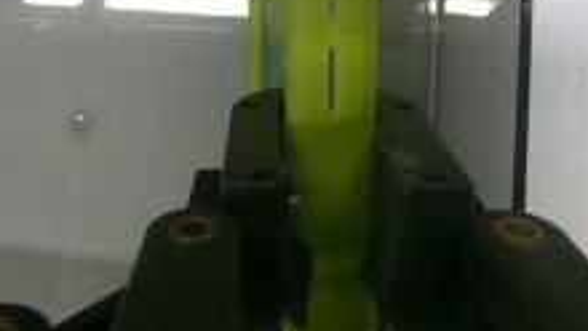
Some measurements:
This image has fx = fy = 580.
What's the range from the camera to the surface at (x=14, y=180)? Answer: 19.3 cm.
Would the surface at (x=153, y=44) be farther from the viewpoint than the surface at (x=306, y=54)? Answer: Yes.
Estimate how far from the lens the surface at (x=252, y=41) is. Answer: 17.5 cm.
What distance is the surface at (x=581, y=33) from the camera at? Answer: 17.3 cm.
How far from the camera would you say the surface at (x=447, y=86) is? Answer: 17.3 cm.
Please tell me the depth of the surface at (x=60, y=305) as seen from the camera. Answer: 19.0 cm.
